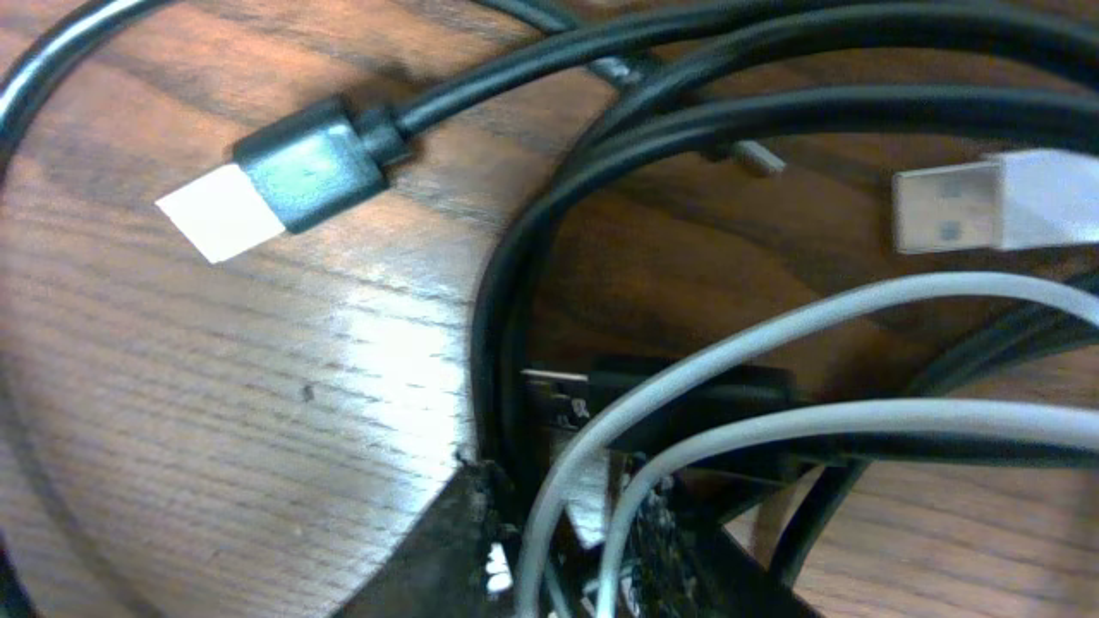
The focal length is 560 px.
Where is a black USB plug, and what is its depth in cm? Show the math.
Pixel: (303, 172)
Opposite edges: (260, 130), (308, 227)
Size in the image = √((308 - 260)² + (227 - 130)²) = 108 px
Real size ≈ 1.6 cm
Depth = focal length · real size / size in the image = 560 · 1.6 / 108 = 8.3 cm
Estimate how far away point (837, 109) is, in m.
0.068
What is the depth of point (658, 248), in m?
0.089
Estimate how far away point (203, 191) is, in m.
0.091
